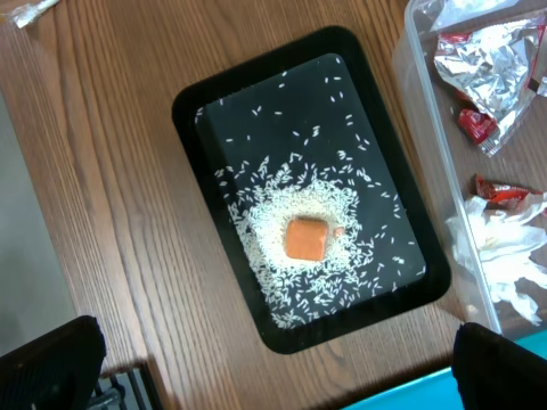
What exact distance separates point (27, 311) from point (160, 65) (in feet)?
4.184

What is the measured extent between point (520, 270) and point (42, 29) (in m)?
0.537

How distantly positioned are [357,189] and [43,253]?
1264 mm

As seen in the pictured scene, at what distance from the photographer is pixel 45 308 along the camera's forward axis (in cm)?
128.3

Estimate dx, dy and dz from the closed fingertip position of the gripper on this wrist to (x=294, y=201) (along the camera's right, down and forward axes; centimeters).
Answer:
(2.1, -3.8, 28.4)

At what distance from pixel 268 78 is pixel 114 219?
22.2 centimetres

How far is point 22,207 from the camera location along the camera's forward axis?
1.273 m

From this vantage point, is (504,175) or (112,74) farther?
(112,74)

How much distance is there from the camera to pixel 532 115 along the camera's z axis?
0.357m

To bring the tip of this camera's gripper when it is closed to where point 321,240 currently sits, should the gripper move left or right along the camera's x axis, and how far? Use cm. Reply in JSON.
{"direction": "right", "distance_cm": 4.6}

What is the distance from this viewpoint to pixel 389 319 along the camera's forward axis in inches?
14.85

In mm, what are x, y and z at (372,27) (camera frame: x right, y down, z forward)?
(99, -178, 370)

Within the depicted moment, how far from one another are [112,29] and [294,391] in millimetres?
430

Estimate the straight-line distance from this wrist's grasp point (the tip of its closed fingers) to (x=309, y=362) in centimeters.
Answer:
32.2

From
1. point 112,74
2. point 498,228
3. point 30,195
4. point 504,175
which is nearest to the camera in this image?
point 498,228

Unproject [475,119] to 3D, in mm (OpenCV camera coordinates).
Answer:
(188, -80, 339)

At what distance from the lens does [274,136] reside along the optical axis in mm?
379

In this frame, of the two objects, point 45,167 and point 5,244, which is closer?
point 45,167

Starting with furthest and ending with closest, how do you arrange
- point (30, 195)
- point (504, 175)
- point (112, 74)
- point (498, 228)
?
1. point (30, 195)
2. point (112, 74)
3. point (504, 175)
4. point (498, 228)

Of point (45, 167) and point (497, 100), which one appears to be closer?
point (497, 100)

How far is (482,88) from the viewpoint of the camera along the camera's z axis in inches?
13.21

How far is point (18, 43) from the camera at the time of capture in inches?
15.90

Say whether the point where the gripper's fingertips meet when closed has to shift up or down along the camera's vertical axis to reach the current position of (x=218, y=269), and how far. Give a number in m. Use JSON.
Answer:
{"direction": "down", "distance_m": 0.034}

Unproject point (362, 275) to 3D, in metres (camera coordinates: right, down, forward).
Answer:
(0.091, 0.071, 0.376)

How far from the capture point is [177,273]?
0.396 m

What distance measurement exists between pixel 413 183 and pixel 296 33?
192 mm

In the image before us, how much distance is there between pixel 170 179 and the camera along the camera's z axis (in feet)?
1.292
